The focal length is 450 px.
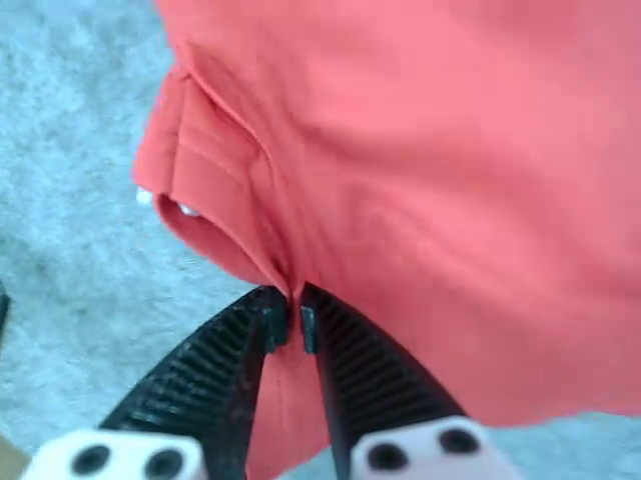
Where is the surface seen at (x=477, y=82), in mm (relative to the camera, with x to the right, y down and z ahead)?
(44, -41, 125)

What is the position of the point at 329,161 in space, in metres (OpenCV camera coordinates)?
(0.004, -0.022, 0.141)

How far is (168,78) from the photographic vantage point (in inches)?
5.25

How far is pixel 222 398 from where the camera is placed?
0.291 ft

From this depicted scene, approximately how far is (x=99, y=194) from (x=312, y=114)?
0.291 feet

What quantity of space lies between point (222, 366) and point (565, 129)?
109 millimetres

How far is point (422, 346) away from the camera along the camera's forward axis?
0.534ft

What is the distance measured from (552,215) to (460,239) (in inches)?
1.06

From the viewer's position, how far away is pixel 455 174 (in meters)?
0.136

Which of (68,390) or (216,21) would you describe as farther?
(68,390)

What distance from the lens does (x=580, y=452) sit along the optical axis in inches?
7.35

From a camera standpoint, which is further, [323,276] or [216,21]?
[323,276]

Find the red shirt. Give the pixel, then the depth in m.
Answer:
(442, 180), 0.138 m

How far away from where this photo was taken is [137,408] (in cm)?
8.5

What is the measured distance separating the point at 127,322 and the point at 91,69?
0.105m

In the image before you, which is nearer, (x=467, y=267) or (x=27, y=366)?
(x=467, y=267)

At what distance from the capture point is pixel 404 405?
87mm

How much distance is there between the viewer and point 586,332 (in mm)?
148
